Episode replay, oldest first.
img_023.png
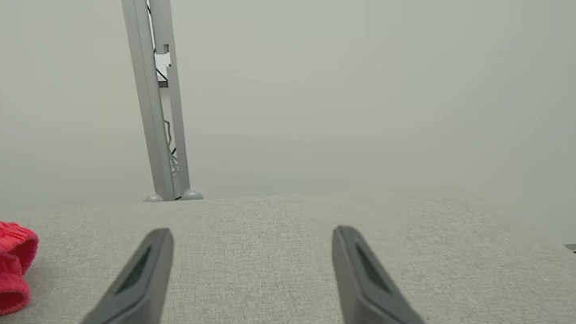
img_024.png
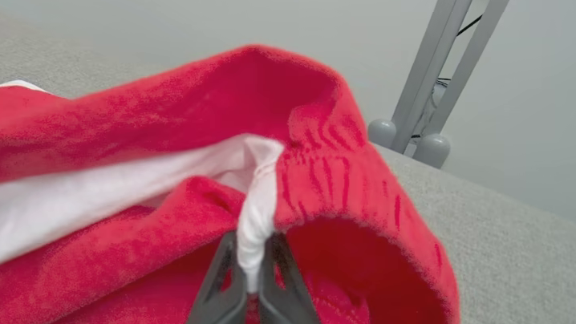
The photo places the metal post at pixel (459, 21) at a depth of 476 millimeters.
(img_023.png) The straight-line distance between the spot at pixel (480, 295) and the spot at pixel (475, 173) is 552 millimeters.
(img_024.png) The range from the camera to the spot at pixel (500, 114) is 510 millimeters.
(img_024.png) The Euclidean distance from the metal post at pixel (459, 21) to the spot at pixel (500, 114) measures 123 millimeters.
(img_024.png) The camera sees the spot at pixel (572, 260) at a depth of 238 millimeters.
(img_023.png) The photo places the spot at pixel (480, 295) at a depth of 288 millimeters.
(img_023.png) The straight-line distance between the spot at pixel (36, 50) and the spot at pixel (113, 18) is 133 millimeters.
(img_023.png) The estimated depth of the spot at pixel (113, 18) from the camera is 606 millimeters.
